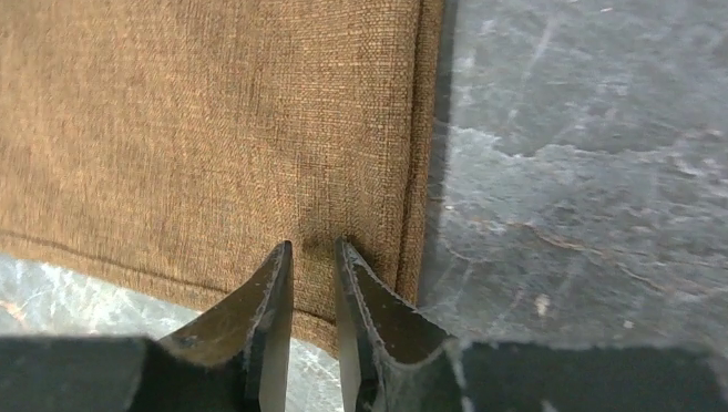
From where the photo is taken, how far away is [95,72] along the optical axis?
182 mm

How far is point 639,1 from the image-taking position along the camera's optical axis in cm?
11.8

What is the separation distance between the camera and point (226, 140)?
16.4 cm

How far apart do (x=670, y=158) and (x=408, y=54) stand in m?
0.070

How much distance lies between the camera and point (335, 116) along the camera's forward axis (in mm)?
148

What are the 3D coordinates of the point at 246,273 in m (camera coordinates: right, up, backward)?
(-0.042, -0.024, -0.169)

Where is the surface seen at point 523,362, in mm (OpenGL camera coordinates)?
(11, -11, -35)

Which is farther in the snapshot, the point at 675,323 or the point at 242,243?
the point at 242,243

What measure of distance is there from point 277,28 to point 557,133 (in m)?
0.090

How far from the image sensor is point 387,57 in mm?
139

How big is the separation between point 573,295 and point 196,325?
0.100 metres

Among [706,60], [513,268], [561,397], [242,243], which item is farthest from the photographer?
[242,243]

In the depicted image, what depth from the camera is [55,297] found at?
0.214 meters

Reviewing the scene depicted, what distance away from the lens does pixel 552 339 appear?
0.452 ft

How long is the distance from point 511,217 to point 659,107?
0.142ft

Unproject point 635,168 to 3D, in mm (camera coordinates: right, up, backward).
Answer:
(67, 9, -124)

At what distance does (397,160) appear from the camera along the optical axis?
142mm

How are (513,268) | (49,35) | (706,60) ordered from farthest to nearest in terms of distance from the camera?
(49,35) → (513,268) → (706,60)

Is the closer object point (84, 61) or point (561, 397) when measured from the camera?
point (561, 397)

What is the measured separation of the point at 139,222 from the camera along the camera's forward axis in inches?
7.21

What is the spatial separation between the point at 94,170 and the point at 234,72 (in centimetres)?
8.0

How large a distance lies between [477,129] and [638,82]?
0.128ft

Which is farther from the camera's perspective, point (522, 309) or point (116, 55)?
point (116, 55)
